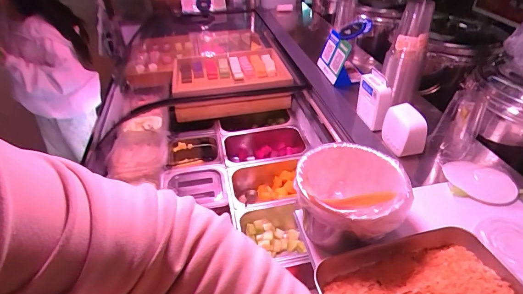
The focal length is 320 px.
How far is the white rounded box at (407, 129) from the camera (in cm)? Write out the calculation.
Opposite edges: (404, 103), (404, 156)
Actual span ≈ 11.6 cm
Span in pixels = 156 - 103 = 53 px
Depth = focal length × actual span / span in pixels = 320 × 11.6 / 53 = 70.0 cm
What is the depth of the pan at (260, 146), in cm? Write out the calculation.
Opposite edges: (224, 151), (302, 139)
Actual span ≈ 25.5 cm
Span in pixels = √((302 - 224)² + (151 - 139)²) = 79 px
Depth = focal length × actual span / span in pixels = 320 × 25.5 / 79 = 103.3 cm
